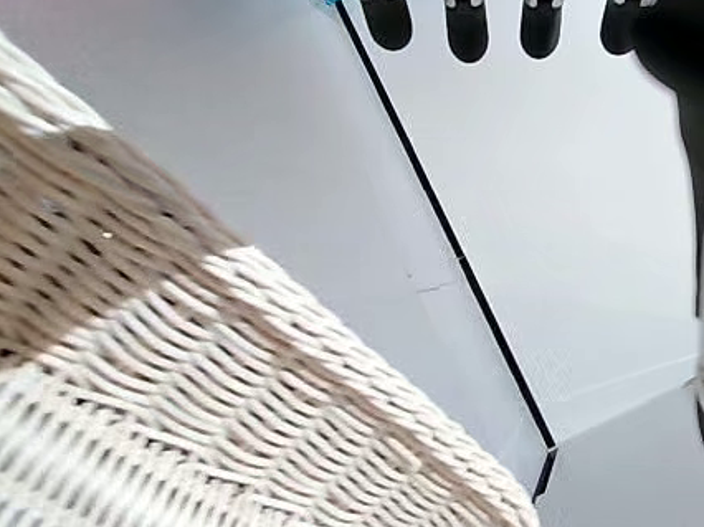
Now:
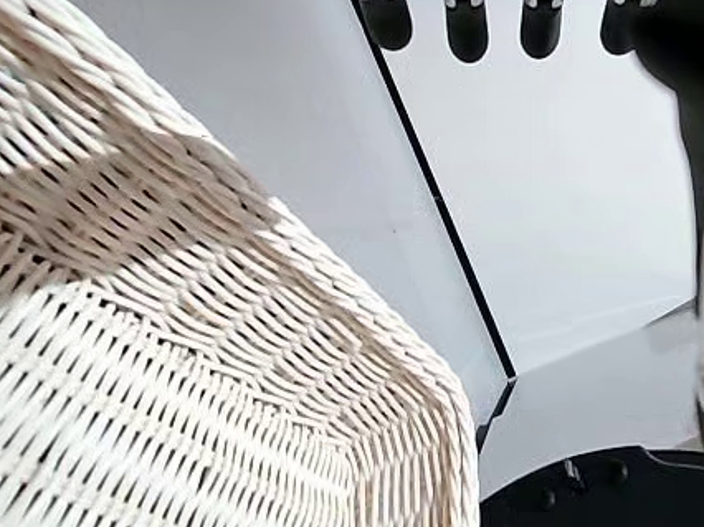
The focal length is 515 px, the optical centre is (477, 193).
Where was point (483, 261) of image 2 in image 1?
[511, 320]
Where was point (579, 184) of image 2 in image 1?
[603, 233]
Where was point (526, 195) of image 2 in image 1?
[550, 248]
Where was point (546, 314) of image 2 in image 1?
[580, 372]
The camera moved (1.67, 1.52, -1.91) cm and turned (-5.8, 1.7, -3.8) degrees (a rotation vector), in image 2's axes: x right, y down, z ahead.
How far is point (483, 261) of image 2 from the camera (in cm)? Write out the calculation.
Match in image 1: (511, 320)
Lens distortion: small
With the camera's turn undone = (511, 320) rotated by (5.8, -1.7, 3.8) degrees = (489, 267)
Shift in x = 489 − 483 = 6 px, too small to triangulate
Estimated depth ≈ 155.8 cm
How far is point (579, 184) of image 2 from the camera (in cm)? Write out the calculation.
Match in image 1: (603, 233)
Lens distortion: small
With the camera's turn undone = (603, 233) rotated by (5.8, -1.7, 3.8) degrees = (585, 188)
Shift in x = 585 − 579 = 6 px, too small to triangulate
Estimated depth ≈ 153.5 cm
